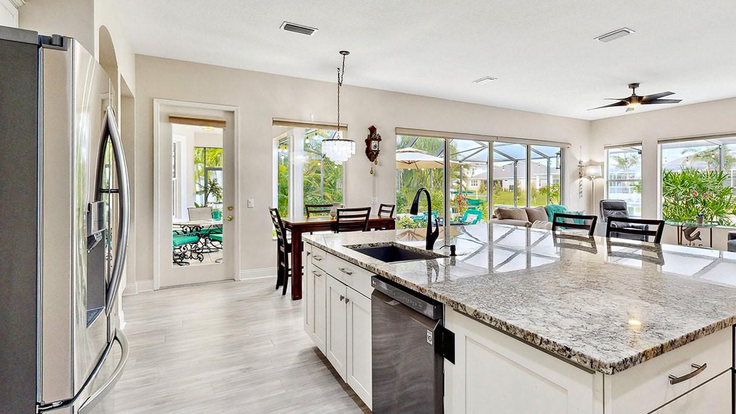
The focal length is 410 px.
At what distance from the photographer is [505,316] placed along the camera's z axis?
1.16 m

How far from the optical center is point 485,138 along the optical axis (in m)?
7.24

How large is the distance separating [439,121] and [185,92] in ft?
12.5

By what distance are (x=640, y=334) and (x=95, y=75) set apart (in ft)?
5.96

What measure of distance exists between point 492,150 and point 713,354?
6.60 m

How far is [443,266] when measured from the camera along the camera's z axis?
6.10 feet

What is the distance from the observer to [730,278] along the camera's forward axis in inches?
58.7

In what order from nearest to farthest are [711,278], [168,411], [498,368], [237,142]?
[498,368]
[711,278]
[168,411]
[237,142]

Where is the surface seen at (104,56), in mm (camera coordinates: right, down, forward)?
(-2108, -1237, 3483)

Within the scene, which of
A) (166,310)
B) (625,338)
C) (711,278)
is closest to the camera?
(625,338)

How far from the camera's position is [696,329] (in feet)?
3.26

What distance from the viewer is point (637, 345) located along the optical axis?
92 cm

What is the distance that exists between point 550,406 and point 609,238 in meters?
2.15

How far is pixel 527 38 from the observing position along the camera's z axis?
3808 mm

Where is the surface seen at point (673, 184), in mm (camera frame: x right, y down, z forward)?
(5470, -404, 6676)

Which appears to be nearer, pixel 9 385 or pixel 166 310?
pixel 9 385

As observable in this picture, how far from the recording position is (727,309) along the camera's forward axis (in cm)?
114

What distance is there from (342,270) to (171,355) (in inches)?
66.5

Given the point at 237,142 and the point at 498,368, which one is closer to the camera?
the point at 498,368

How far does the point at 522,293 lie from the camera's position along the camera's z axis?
1395 millimetres

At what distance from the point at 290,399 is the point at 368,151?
13.4 feet

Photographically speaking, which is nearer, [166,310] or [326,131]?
[166,310]

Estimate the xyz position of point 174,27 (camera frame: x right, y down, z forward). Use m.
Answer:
(-1.79, -1.70, 3.93)
